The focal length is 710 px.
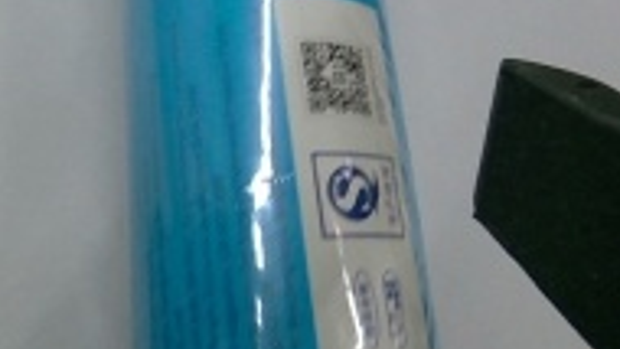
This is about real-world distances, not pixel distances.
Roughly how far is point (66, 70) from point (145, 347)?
0.265 feet

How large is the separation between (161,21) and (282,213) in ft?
0.153

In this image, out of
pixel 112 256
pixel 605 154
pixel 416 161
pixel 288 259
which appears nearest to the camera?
pixel 605 154

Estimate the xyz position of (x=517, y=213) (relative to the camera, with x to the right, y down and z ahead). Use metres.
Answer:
(0.027, 0.005, 0.104)

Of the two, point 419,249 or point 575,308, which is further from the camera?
point 419,249

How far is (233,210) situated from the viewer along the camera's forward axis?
4.98 inches

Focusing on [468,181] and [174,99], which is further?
[468,181]

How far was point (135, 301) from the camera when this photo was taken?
13.7cm

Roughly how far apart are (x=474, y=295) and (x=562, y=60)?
0.074 metres

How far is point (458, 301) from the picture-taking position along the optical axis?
0.191 m

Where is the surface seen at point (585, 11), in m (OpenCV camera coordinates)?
(0.079, -0.048, 0.224)

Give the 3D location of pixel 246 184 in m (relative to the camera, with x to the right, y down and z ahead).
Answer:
(-0.012, 0.002, 0.127)

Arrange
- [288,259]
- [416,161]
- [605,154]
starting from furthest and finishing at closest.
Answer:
[416,161], [288,259], [605,154]

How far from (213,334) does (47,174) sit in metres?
0.072

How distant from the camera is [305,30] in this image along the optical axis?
0.442 ft

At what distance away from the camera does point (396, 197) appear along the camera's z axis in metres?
0.137

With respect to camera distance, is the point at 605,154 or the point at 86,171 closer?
the point at 605,154

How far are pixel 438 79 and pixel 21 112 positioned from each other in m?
0.113

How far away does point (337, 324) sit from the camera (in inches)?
4.83

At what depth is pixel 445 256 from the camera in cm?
19.3

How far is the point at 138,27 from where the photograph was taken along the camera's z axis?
145 millimetres

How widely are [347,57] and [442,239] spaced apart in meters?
0.073

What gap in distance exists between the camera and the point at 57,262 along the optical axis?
0.167 m
